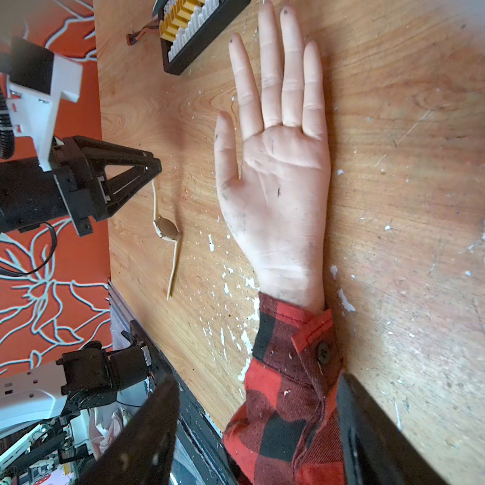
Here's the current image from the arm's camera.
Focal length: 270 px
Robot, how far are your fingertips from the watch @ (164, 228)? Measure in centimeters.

33.0

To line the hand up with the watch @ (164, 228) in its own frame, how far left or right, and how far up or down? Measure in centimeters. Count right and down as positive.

[-13.7, 7.7]

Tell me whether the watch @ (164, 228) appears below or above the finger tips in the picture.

above

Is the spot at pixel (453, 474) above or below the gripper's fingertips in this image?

below

